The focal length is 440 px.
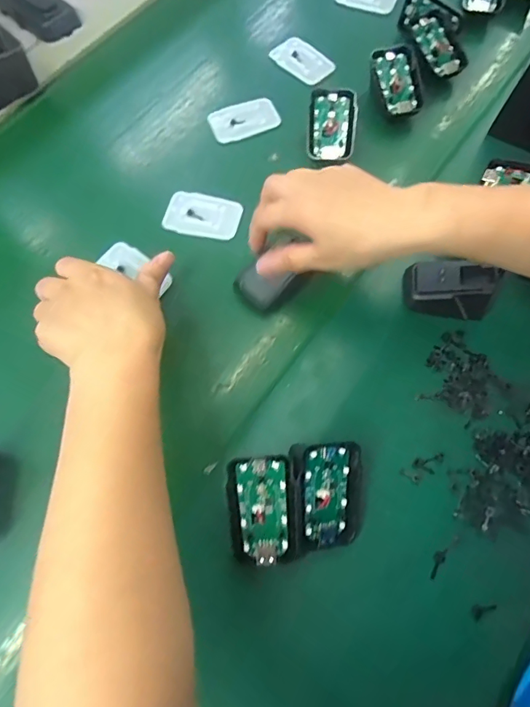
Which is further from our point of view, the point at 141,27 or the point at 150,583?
the point at 141,27

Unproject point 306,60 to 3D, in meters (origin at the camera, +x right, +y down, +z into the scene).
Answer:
(0.045, -0.320, 0.466)

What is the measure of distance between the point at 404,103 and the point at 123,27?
0.320 metres

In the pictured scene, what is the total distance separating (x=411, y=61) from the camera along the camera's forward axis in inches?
16.62

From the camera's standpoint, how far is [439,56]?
43.7 cm

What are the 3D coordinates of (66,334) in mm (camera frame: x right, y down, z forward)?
(-126, -13, 285)

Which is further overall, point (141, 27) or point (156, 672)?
point (141, 27)

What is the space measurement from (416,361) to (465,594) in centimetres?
16.3

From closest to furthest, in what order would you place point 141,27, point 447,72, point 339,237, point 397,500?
point 339,237
point 397,500
point 447,72
point 141,27

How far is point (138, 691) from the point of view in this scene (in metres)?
0.176

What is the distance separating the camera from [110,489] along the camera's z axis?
0.229 metres

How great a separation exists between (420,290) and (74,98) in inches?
16.64

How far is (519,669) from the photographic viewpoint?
0.924 feet

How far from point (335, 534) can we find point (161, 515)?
0.407 ft

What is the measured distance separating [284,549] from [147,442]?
0.384 feet

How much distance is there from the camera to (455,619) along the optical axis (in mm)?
296

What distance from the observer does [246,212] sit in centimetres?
40.8

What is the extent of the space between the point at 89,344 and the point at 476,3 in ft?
1.792

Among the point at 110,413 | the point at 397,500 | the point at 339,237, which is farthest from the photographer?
the point at 397,500

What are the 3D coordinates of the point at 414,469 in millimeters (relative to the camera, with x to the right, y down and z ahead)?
(110, 85, 328)

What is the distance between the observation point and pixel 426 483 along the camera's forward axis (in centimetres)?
32.4

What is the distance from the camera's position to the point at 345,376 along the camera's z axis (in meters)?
0.350

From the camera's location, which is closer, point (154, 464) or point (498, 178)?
point (154, 464)
